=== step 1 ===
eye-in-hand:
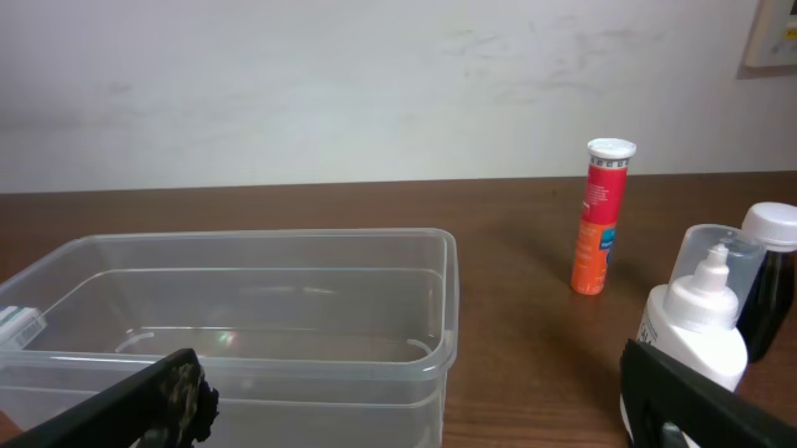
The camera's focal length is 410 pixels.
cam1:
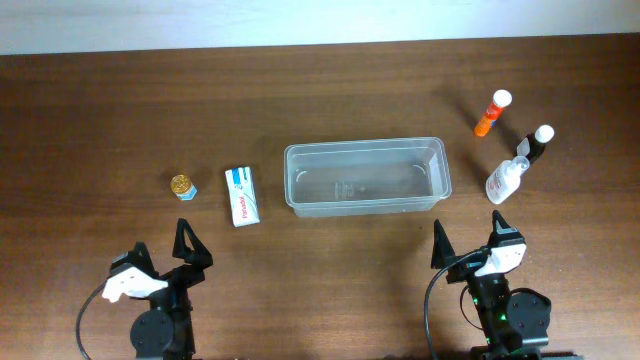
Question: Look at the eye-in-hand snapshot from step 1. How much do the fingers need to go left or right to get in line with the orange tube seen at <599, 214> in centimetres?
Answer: right 16.6

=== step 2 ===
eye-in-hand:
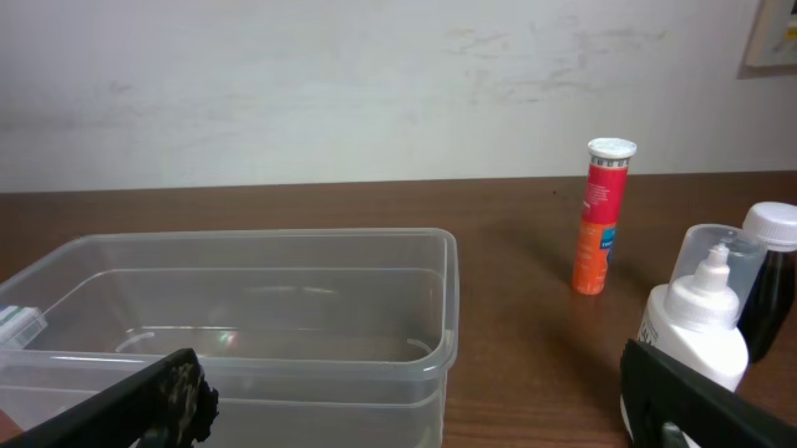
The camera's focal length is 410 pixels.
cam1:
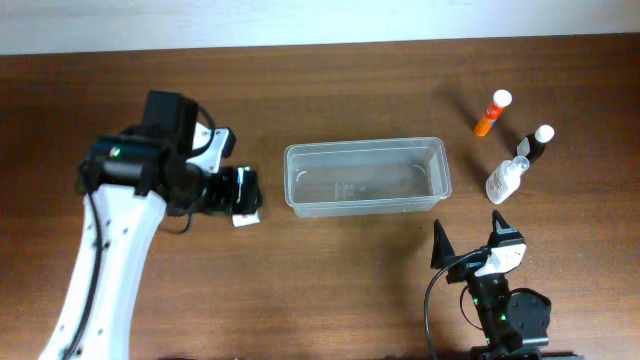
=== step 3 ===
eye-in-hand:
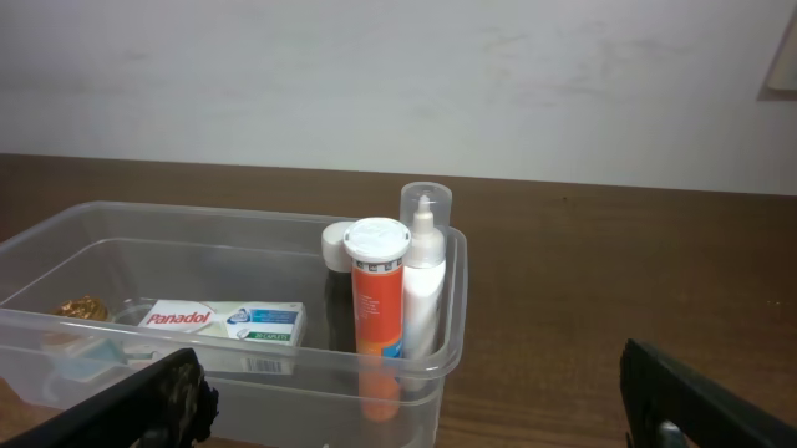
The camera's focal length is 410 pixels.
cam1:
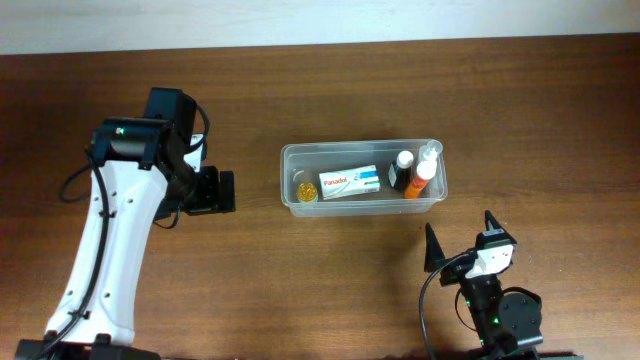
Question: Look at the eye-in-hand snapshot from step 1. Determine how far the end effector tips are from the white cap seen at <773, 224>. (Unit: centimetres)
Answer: 27.8

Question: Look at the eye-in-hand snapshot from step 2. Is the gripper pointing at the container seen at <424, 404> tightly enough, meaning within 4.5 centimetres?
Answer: no

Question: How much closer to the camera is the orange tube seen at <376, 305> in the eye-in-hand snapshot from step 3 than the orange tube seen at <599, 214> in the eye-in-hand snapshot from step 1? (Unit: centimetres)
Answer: 11.7

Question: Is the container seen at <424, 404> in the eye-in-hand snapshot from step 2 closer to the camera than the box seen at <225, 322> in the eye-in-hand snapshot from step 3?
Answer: yes

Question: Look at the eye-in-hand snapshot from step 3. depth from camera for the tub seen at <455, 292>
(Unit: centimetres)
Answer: 23.5

